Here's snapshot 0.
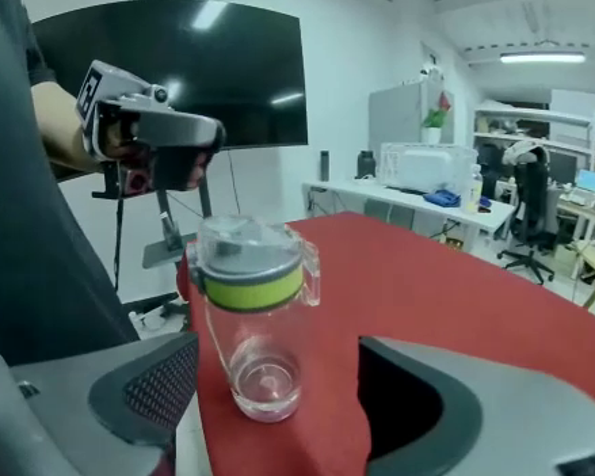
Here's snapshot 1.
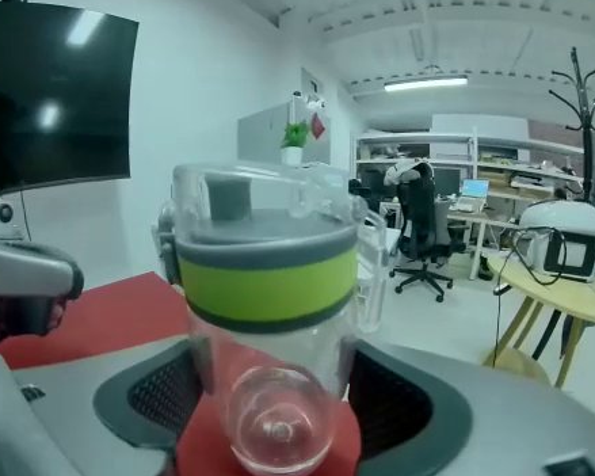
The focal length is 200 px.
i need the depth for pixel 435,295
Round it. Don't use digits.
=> Sixty-nine inches
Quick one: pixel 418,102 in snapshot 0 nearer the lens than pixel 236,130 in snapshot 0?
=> Nope
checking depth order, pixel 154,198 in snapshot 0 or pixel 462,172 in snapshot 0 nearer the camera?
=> Pixel 462,172 in snapshot 0
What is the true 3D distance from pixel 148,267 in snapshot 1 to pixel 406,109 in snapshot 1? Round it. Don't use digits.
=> One hundred eighty-six inches
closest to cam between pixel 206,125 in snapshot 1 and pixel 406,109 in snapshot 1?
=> Pixel 206,125 in snapshot 1
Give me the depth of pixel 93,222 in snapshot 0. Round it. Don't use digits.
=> Thirty-eight inches
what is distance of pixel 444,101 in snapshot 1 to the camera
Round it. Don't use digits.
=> One hundred seventeen inches
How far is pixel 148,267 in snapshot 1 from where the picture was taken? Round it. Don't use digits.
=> Forty-three inches
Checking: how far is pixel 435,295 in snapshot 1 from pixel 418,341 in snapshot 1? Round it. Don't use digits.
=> Twenty-nine inches
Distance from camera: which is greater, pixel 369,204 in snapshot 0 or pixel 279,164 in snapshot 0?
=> Pixel 369,204 in snapshot 0
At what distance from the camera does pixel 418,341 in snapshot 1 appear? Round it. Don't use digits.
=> Forty-eight inches
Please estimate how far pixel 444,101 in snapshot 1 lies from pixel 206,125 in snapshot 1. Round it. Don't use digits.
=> One hundred sixty-four inches
